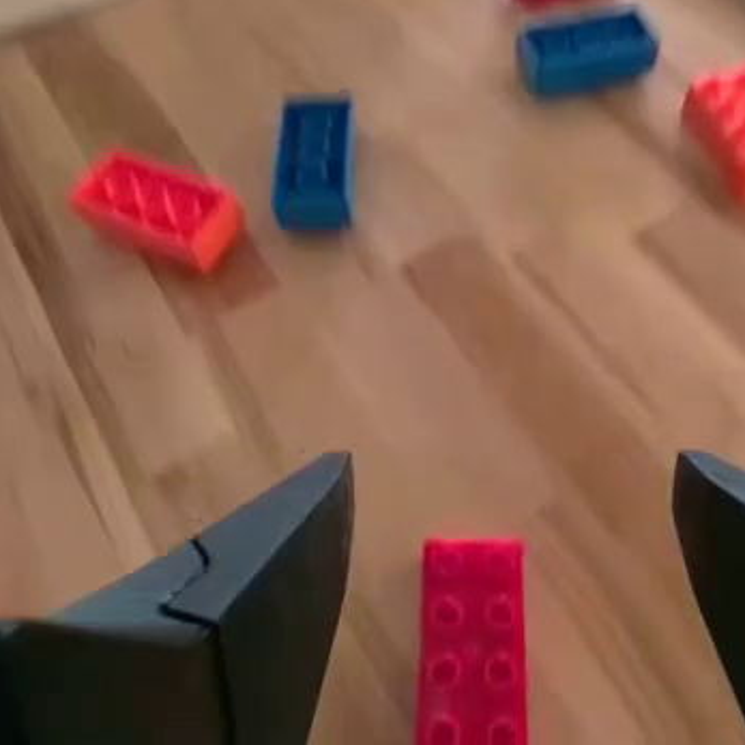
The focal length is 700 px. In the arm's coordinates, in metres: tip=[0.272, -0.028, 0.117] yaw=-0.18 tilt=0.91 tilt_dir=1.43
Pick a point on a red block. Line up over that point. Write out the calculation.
Red block: at (475, 630)
Going straight down, the gripper lands at: (511, 616)
Offset right in the picture ≈ -0.011 m
Offset up in the picture ≈ -0.003 m
Picture right, in the arm's axes = (cos(yaw), sin(yaw)) = (cos(-0.18), sin(-0.18)) = (0.984, -0.179)
Picture up, in the arm's axes = (-sin(yaw), cos(yaw)) = (0.179, 0.984)
Move = offset right × picture right + offset up × picture up = -0.011 × (0.984, -0.179) + (-0.003) × (0.179, 0.984) = (-0.011, -0.001) m
Target = tip + move = (0.272, -0.028) + (-0.011, -0.001) = (0.261, -0.029) m
Distance to move = √((-0.011)² + (-0.001)²) = 0.011 m
Lined up already (within 0.02 m)? 0.011 < 0.02, so yes
